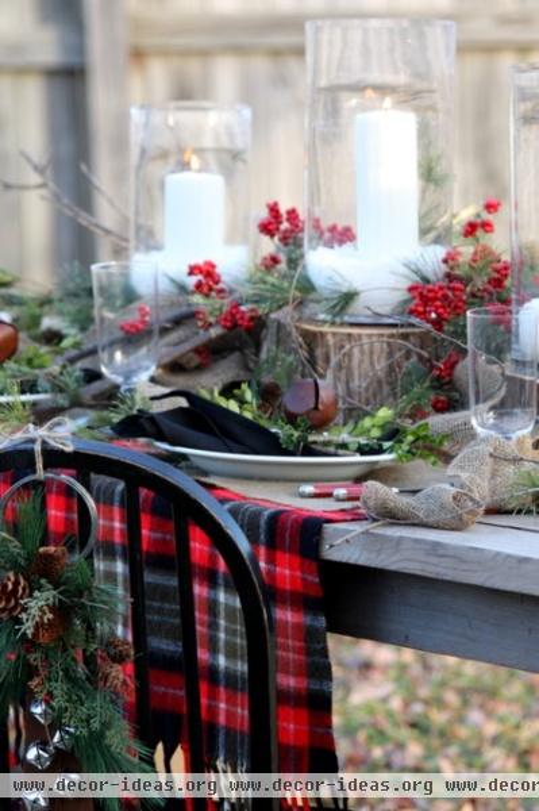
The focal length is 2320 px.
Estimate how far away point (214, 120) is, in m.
3.184
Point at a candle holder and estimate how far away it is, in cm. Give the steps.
Pixel: (378, 157)
Edges: (370, 314), (384, 19)
Size in the image = √((384 − 370)² + (314 − 19)²) = 295 px
Real size ≈ 36.7 cm
Depth = focal length × real size ÷ size in the image = 2320 × 36.7 ÷ 295 = 288.6 cm
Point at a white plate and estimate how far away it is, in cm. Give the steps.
Pixel: (283, 464)
Edges: (156, 442), (391, 461)
Size in the image = √((391 − 156)² + (461 − 442)²) = 236 px
Real size ≈ 25.2 cm
Depth = focal length × real size ÷ size in the image = 2320 × 25.2 ÷ 236 = 247.7 cm
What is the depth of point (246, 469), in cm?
248.2
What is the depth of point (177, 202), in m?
3.039
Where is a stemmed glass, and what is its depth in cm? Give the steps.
Pixel: (126, 321)
Edges: (122, 262), (130, 388)
Size in the image = √((130 − 122)² + (388 − 262)²) = 126 px
Real size ≈ 15.2 cm
Depth = focal length × real size ÷ size in the image = 2320 × 15.2 ÷ 126 = 279.9 cm
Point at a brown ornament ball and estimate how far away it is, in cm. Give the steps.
Pixel: (310, 402)
Edges: (283, 396), (337, 408)
Size in the image = √((337 − 283)² + (408 − 396)²) = 55 px
Real size ≈ 6.1 cm
Depth = focal length × real size ÷ size in the image = 2320 × 6.1 ÷ 55 = 257.3 cm
